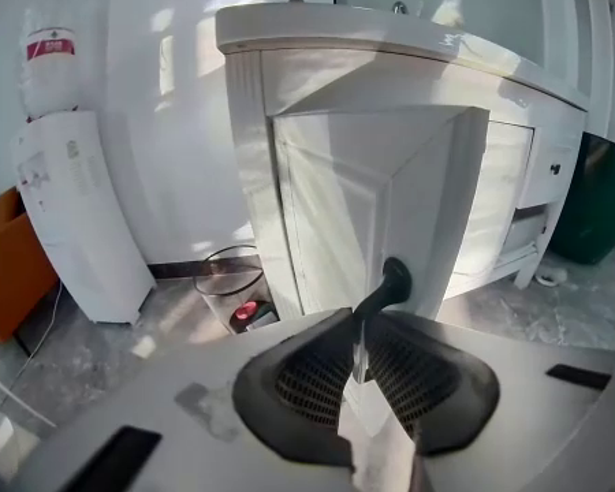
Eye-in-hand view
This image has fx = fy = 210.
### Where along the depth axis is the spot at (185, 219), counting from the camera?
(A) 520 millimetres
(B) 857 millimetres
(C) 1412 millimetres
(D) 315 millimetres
(B)

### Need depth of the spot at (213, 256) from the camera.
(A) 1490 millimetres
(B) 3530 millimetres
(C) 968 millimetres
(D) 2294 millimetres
(C)

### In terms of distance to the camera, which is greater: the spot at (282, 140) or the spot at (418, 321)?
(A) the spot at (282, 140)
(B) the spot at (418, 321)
(A)

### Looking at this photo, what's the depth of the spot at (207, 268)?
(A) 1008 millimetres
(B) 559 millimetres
(A)

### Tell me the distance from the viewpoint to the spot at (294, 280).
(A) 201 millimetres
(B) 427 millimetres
(B)

